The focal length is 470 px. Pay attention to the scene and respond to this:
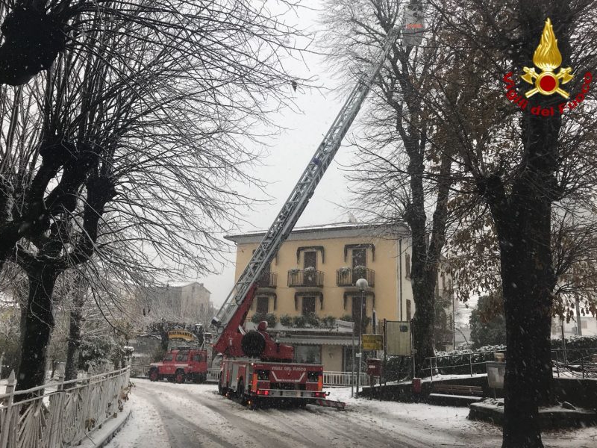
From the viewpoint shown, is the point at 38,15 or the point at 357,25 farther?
the point at 357,25

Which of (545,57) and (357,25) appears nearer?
(545,57)

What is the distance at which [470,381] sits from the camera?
51.3ft

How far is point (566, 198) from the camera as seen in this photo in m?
11.8

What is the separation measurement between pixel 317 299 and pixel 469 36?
93.4ft

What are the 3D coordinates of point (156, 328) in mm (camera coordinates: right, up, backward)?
(-9709, -7117, -32253)

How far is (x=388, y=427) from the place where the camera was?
11.5 metres

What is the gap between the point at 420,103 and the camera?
31.6ft

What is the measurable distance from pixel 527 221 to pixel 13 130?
8.82 metres

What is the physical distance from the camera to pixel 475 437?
998 cm

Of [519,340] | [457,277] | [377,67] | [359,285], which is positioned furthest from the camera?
[359,285]

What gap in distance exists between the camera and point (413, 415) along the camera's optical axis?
1358 cm

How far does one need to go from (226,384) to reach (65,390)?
11.5m

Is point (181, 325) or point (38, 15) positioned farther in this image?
point (181, 325)

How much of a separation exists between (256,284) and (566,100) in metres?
10.4

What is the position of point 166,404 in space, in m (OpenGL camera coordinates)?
(-4.60, -6.26, -16.39)

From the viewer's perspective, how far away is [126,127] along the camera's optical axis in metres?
8.78

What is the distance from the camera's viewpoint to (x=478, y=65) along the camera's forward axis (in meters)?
7.67

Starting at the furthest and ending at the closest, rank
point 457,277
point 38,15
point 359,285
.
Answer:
1. point 359,285
2. point 457,277
3. point 38,15

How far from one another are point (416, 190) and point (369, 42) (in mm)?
7707

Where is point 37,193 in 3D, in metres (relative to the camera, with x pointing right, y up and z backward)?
(-3.69, 0.44, -6.71)

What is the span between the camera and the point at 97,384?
9.62 metres

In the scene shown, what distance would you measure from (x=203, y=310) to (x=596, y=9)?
59.4 metres
